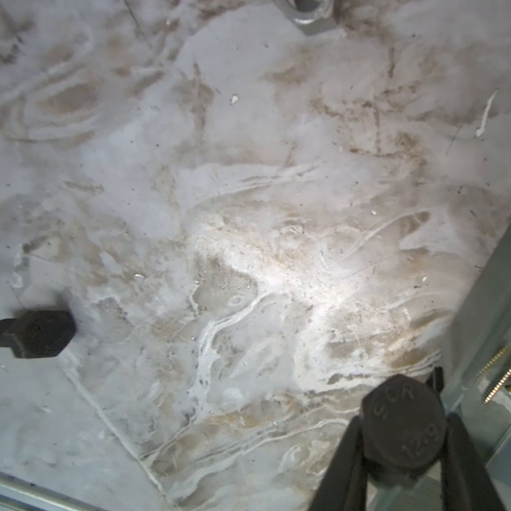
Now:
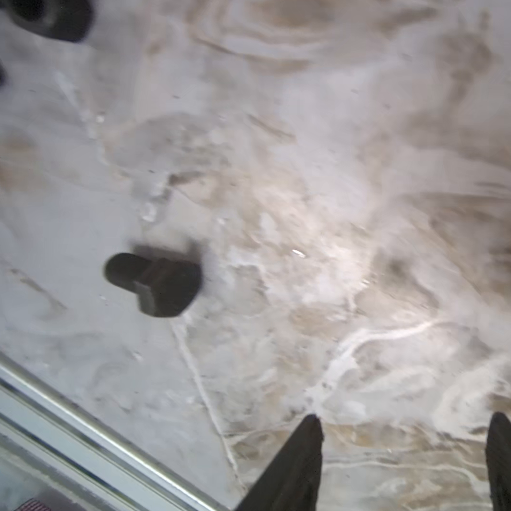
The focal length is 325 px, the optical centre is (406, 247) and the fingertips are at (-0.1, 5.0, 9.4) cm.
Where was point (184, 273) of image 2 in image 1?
[51, 319]
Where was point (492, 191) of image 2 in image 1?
[255, 183]
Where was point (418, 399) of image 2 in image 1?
[276, 368]
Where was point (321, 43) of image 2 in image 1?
[96, 116]
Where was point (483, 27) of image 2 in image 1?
[198, 73]
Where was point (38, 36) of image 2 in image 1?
out of view
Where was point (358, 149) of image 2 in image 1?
[151, 182]
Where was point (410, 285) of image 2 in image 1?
[230, 274]
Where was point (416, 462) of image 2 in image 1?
[299, 426]
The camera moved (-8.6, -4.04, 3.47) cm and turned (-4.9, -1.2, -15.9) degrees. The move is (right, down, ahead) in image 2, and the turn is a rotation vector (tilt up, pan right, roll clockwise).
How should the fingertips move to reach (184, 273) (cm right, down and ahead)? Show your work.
Match in image 1: (51, 319)
Lens distortion: small
Without the rotation = (51, 319) rotated by (4.9, 1.2, 15.9) degrees = (64, 193)
Parallax in x = 64 - 184 = -120 px
Pixels from centre = 64 - 406 = -342 px
Depth = (focal length · move right - pixels from centre · move ahead) / parallax = (325 · (-8.6) - (-342) · 3.47) / (-120) = (-2795 - (-1186.74)) / (-120) = -1608.26 / (-120) = 13.4 cm
Right of the camera = (x - centre x) · depth / focal length = (184 - 406) · 13.4 / 325 = -9.2 cm
Down from the camera = (y - centre y) · depth / focal length = (273 - 247) · 13.4 / 325 = 1.1 cm
From the fingertips = (right, down, depth) - fingertips = (-9.2, 1.1, 13.4) - (-0.1, 5.0, 9.4) = (-9.1, -3.9, 4.0) cm
Between the fingers? no
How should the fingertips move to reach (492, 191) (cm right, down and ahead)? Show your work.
Match in image 1: (255, 183)
Lens distortion: small
Without the rotation = (255, 183) rotated by (4.9, 1.2, 15.9) degrees = (287, 116)
Parallax in x = 287 - 492 = -205 px
Pixels from centre = 287 - 406 = -119 px
Depth = (focal length · move right - pixels from centre · move ahead) / parallax = (325 · (-8.6) - (-119) · 3.47) / (-205) = (-2795 - (-412.93)) / (-205) = -2382.07 / (-205) = 11.6 cm
Right of the camera = (x - centre x) · depth / focal length = (492 - 406) · 11.6 / 325 = 3.1 cm
Down from the camera = (y - centre y) · depth / focal length = (191 - 247) · 11.6 / 325 = -2.0 cm
From the fingertips = (right, down, depth) - fingertips = (3.1, -2.0, 11.6) - (-0.1, 5.0, 9.4) = (3.2, -7.0, 2.2) cm
Between the fingers? no
